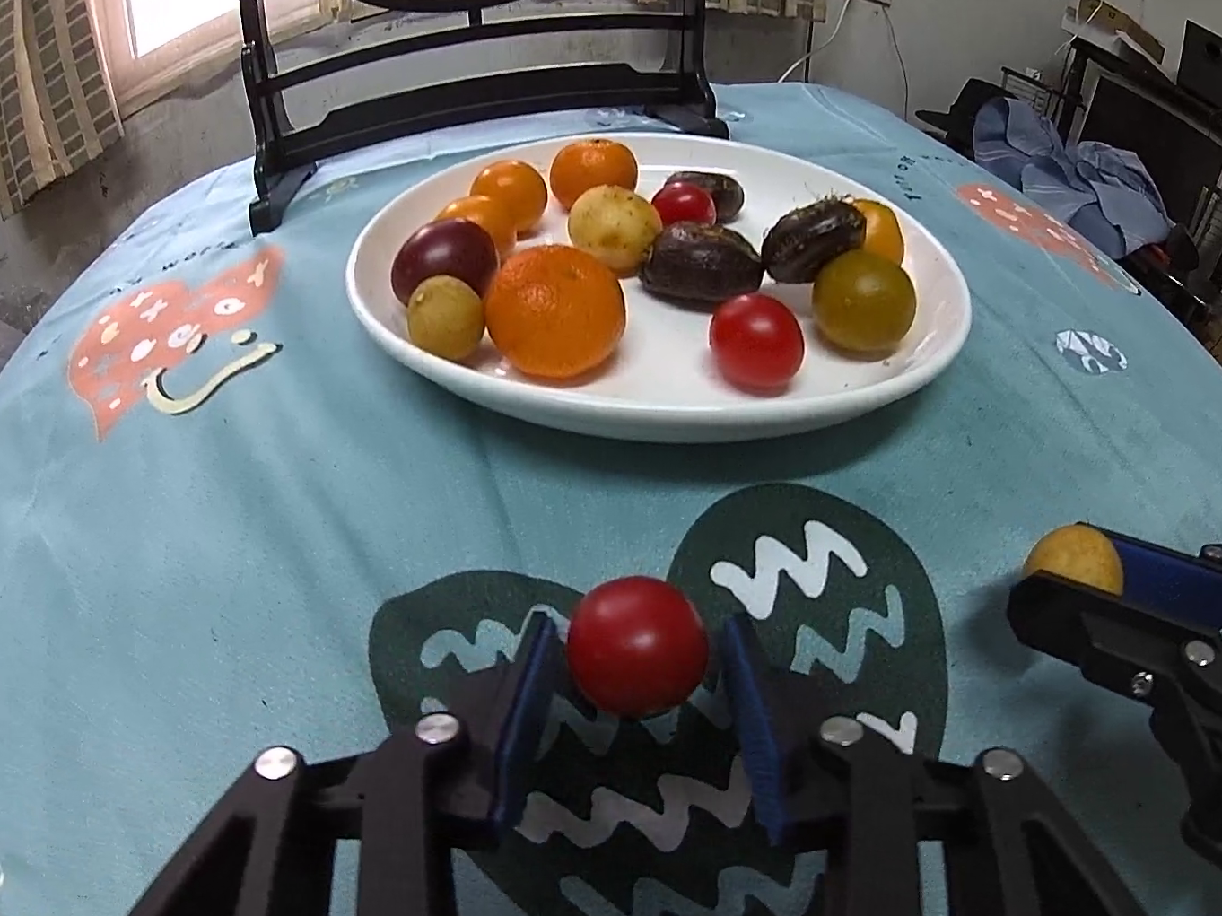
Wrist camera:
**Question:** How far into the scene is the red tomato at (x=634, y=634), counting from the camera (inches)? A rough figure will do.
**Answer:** I'd say 4 inches.

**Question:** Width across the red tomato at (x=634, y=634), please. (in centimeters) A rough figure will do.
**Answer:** 3 centimeters

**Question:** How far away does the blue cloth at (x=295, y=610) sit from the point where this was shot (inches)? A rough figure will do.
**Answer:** It's 5 inches away.

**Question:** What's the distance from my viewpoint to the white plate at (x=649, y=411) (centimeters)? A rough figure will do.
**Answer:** It's 13 centimeters away.

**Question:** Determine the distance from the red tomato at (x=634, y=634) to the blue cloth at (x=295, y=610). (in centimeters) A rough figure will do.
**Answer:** It's about 9 centimeters.

